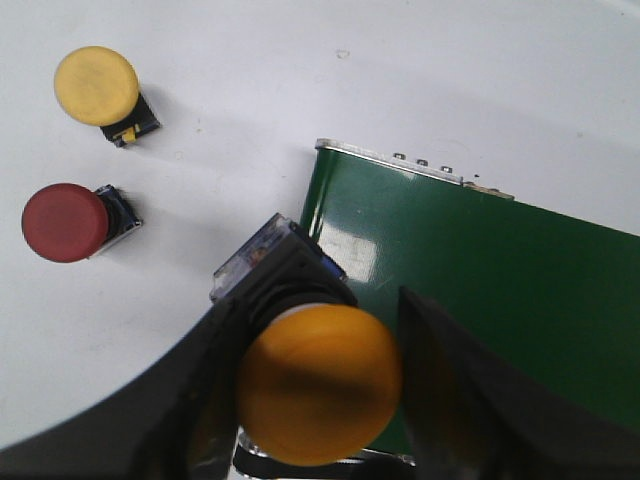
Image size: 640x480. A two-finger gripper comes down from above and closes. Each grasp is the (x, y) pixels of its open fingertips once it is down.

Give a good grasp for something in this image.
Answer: [[72, 141], [152, 59]]

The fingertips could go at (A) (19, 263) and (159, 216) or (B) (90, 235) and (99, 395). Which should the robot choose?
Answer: A

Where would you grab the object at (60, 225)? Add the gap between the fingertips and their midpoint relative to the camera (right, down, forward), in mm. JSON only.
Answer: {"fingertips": [[82, 166], [85, 279]], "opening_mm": 61, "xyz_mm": [-127, 3, 265]}

